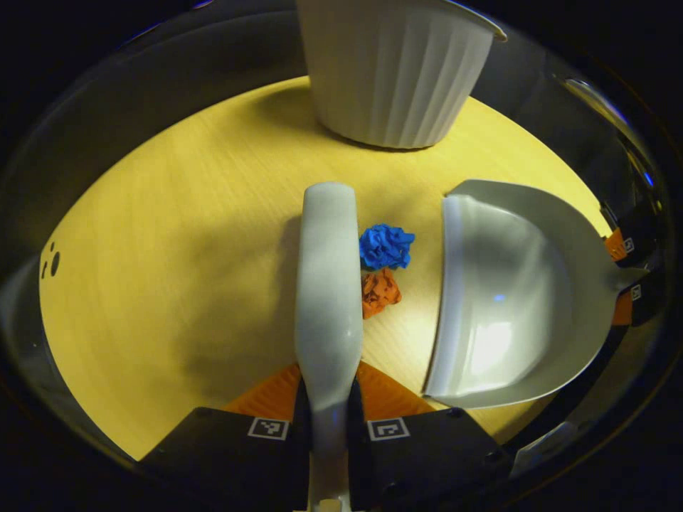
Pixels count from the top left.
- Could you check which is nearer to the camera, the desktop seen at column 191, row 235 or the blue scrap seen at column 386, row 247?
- The blue scrap.
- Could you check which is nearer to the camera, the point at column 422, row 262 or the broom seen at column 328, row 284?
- The broom seen at column 328, row 284.
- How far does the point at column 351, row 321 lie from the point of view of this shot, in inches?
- 4.3 inches.
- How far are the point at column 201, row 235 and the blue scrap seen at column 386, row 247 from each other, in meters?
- 0.194 meters.
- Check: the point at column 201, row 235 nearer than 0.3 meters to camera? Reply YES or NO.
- YES.
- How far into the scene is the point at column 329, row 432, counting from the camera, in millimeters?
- 83 millimeters.
